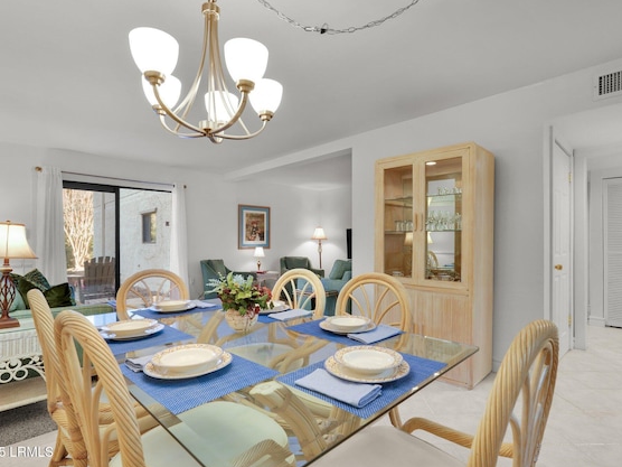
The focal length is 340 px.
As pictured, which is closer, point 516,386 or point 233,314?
point 516,386

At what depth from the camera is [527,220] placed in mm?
2578

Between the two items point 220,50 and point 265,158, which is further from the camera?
point 265,158

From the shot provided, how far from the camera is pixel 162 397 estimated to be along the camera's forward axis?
0.90 metres

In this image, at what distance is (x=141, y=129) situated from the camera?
3638 mm

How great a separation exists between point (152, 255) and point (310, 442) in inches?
232

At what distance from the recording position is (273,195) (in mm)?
6773

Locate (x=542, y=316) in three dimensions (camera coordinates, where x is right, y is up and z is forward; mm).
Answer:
(1726, -618, 2490)

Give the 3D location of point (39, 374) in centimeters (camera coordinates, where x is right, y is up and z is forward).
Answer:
(-180, -94, 233)

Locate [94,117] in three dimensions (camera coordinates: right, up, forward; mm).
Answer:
(-2028, 1093, 3283)

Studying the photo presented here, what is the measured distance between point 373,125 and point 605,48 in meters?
1.84

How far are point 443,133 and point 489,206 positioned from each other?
0.82 m

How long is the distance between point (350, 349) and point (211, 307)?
1.08 m

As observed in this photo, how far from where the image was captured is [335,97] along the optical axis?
281 cm

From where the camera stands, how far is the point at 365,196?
143 inches

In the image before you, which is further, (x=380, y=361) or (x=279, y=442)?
(x=380, y=361)

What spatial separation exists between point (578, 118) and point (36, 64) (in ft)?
12.4

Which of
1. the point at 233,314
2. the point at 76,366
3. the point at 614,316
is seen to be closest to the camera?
the point at 76,366

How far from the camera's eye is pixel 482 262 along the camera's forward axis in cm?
255

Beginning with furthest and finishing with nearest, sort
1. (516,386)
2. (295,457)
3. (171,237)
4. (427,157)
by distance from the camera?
(171,237) → (427,157) → (295,457) → (516,386)

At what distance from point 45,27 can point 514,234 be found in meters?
3.34

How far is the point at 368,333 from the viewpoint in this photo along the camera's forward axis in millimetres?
1435

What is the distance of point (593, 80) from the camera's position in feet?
7.40
